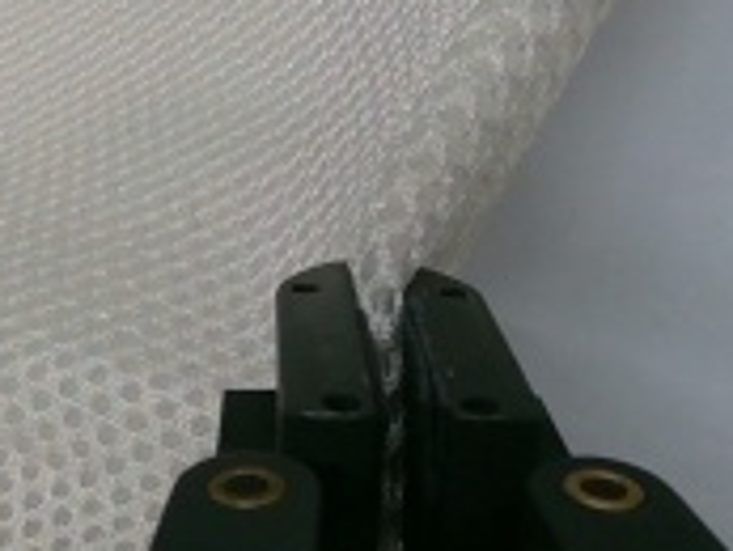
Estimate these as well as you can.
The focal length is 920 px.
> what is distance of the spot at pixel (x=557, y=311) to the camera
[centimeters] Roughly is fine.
roughly 14 centimeters
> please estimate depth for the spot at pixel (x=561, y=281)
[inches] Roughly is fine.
roughly 6 inches
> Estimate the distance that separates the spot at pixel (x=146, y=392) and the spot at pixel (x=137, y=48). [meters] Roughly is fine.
roughly 0.08 meters
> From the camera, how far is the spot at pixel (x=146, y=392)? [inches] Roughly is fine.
roughly 5 inches
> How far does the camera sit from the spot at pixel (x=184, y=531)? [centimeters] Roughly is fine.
roughly 7 centimeters
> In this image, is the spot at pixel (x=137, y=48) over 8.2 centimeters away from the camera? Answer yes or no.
yes
